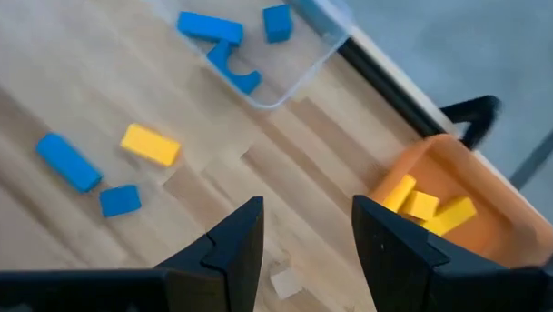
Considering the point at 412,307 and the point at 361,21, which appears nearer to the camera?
the point at 412,307

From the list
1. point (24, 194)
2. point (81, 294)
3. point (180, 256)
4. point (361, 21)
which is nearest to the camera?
point (81, 294)

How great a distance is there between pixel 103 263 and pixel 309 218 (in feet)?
0.833

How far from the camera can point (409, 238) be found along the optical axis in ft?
0.231

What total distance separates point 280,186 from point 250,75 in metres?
0.140

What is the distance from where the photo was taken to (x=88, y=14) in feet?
1.204

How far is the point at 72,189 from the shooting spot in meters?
0.357

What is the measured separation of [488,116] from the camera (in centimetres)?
35.0

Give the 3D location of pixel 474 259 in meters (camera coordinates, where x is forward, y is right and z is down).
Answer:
(0.060, 0.041, 0.022)

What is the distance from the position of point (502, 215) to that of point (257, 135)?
336 mm

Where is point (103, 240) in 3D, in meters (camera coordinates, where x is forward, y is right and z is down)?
(0.356, -0.207, 0.102)

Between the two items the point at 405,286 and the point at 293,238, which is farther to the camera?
the point at 293,238

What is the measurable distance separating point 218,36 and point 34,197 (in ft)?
0.954

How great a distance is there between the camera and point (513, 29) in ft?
4.653

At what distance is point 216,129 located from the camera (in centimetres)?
37.1

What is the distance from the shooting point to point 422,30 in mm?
1384

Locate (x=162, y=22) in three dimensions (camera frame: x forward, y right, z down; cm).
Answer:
(37.2, -14.3, -16.8)

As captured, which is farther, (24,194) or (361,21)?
(361,21)

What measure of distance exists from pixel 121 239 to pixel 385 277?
36.0 cm

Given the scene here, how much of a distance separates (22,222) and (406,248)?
1.444 feet

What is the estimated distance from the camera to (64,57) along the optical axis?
363 millimetres

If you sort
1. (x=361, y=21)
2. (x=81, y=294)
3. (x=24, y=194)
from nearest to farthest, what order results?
(x=81, y=294)
(x=24, y=194)
(x=361, y=21)

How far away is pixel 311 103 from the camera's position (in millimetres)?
380
